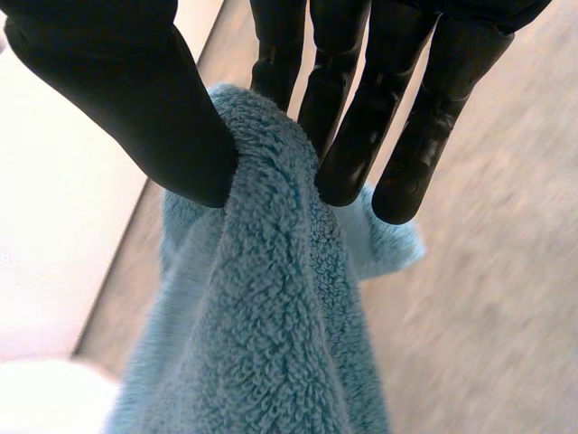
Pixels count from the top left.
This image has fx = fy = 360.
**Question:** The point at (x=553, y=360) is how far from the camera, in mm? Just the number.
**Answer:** 471

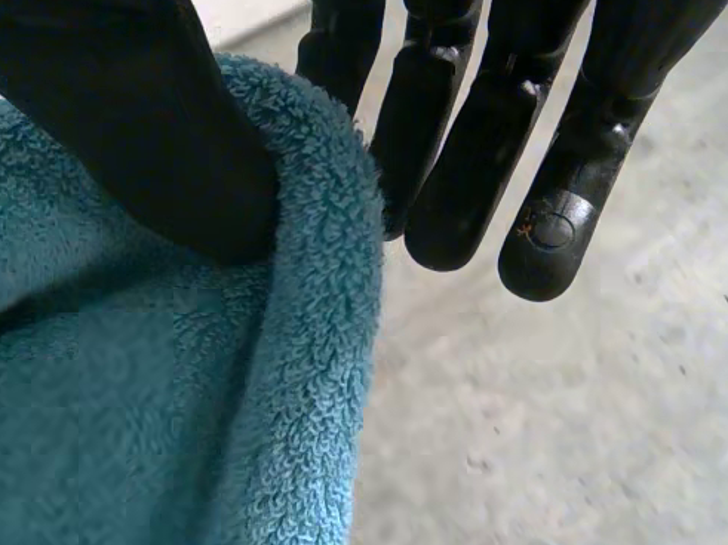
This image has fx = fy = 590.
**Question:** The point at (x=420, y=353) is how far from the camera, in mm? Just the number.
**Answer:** 712

